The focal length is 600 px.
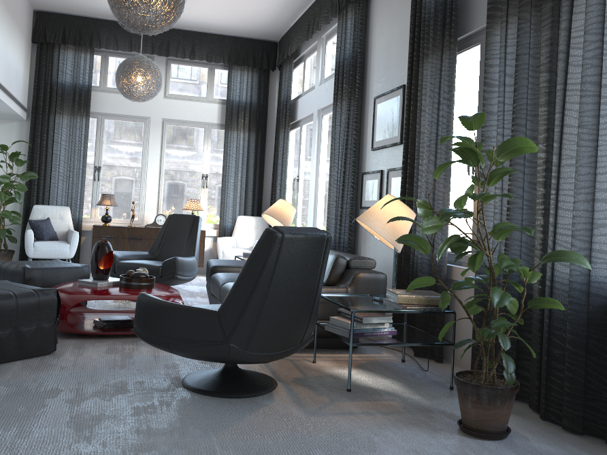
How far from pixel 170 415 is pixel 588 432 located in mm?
1769

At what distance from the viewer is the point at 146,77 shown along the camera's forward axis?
677 cm

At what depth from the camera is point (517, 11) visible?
318 centimetres

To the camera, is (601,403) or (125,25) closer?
(601,403)

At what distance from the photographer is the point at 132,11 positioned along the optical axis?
4080mm

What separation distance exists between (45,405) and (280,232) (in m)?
1.24

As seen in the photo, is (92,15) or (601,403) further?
(92,15)

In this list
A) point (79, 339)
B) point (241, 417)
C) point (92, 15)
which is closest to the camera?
point (241, 417)

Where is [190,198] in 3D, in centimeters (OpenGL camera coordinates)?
(-156, 39, -825)

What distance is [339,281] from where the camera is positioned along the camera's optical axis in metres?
4.01

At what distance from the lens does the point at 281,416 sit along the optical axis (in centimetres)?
263

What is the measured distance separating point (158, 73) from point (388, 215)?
13.2 feet

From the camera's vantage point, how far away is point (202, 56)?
26.3ft

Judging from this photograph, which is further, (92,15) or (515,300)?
(92,15)

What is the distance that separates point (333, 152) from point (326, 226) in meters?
0.73

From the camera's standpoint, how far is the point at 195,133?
8.24 m

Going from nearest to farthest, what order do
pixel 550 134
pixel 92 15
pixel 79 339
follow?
pixel 550 134 < pixel 79 339 < pixel 92 15

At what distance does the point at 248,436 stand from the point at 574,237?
5.30 ft

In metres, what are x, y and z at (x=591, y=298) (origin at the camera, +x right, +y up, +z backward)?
(1.23, -0.30, -2.63)

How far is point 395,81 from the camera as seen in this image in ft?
15.9

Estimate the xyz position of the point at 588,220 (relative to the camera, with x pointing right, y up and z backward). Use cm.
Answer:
(122, 3, -262)

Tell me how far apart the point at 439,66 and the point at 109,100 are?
5.31m

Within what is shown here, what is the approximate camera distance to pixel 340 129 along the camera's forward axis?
5771 mm
